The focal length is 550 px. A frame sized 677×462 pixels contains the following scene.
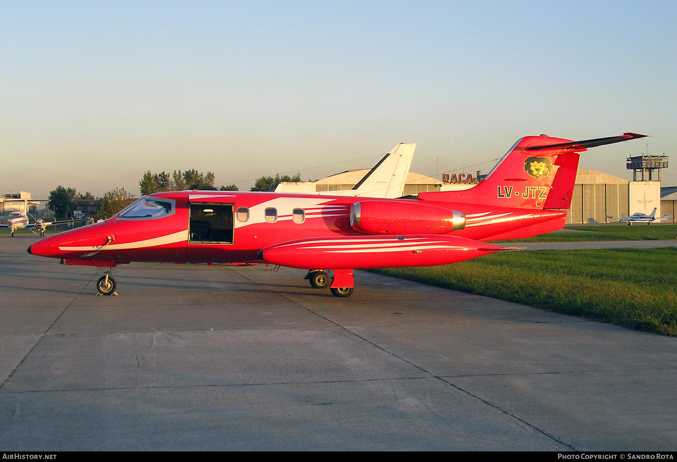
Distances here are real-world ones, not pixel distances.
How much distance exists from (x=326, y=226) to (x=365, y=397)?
873cm

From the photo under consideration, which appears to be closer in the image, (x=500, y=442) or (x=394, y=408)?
(x=500, y=442)

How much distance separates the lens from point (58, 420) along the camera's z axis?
4984 mm

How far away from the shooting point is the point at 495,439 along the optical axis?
4.62m

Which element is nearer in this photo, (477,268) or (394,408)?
(394,408)

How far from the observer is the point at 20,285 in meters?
15.5

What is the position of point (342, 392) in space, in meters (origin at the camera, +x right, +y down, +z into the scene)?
(0.04, 1.74, 5.90)

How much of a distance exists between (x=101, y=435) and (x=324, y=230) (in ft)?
32.7

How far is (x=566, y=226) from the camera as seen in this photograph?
6869 cm

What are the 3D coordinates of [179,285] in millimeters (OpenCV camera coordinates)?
(-4567, 1576, 15789)

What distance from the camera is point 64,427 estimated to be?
189 inches

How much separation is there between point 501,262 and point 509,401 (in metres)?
17.3

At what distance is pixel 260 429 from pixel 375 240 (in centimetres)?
813

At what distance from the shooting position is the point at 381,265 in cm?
1260

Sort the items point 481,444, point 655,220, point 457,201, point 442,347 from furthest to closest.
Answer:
1. point 655,220
2. point 457,201
3. point 442,347
4. point 481,444

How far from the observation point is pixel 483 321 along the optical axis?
1023cm

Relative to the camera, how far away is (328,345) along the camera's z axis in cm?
816

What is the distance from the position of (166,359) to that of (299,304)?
522cm

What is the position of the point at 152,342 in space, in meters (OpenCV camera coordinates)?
(-2.79, 1.68, 8.23)

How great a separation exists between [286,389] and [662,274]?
50.6 ft

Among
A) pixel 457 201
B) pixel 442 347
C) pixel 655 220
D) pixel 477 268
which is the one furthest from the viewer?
pixel 655 220

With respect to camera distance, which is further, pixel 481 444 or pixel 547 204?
pixel 547 204

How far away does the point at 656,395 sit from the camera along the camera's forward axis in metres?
5.86
